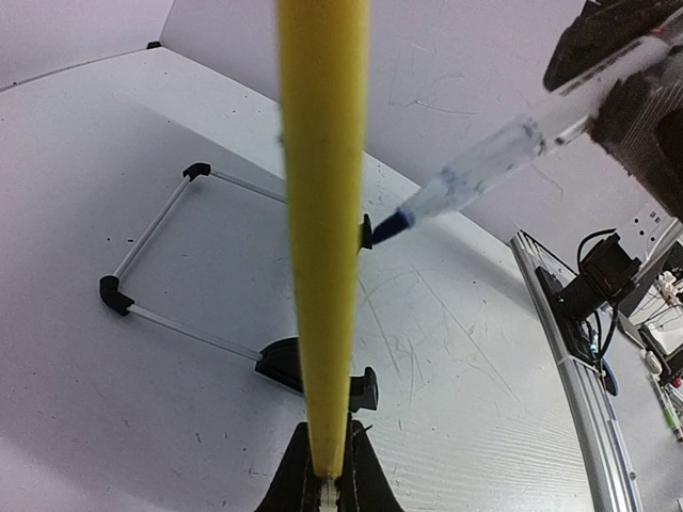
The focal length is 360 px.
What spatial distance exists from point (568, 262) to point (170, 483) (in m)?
0.783

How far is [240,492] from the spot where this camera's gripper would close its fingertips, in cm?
9.3

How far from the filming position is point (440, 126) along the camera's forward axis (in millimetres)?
550

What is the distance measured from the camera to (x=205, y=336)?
200 millimetres

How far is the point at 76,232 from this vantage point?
19.7 cm

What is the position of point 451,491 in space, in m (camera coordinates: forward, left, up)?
(0.196, -0.079, -0.161)

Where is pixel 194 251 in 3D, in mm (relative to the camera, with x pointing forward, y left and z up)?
(243, 97, -1)

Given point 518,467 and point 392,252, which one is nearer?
point 518,467

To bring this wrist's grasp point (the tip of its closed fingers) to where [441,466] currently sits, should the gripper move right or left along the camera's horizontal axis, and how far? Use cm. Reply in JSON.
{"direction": "right", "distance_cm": 7.3}

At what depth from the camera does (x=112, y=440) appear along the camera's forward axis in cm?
13.0

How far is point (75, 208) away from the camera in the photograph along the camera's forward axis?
0.208 metres

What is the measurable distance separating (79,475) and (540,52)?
2.290 feet

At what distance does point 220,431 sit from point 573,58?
20.3 centimetres

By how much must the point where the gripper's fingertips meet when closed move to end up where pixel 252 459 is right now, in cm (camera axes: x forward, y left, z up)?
(6.6, 4.1, -5.4)

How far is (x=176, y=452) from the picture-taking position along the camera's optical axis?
143 mm

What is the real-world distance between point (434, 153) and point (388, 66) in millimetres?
161

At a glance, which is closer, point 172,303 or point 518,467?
point 172,303

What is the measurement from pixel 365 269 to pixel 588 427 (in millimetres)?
326

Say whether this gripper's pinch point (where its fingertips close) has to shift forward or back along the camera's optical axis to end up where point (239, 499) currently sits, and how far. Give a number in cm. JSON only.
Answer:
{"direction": "forward", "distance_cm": 4.7}

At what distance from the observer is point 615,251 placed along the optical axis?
16.07 inches

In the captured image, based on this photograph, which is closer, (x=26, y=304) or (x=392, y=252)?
(x=26, y=304)

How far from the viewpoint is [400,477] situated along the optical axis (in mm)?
190

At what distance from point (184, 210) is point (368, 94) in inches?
15.31

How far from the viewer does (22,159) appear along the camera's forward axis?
0.206 meters

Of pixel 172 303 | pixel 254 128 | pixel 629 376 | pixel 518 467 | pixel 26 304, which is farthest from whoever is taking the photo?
pixel 629 376

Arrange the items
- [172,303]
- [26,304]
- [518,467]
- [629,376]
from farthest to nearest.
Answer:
[629,376] → [518,467] → [172,303] → [26,304]

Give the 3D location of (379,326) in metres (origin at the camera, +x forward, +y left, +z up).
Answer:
(0.283, -0.037, -0.062)
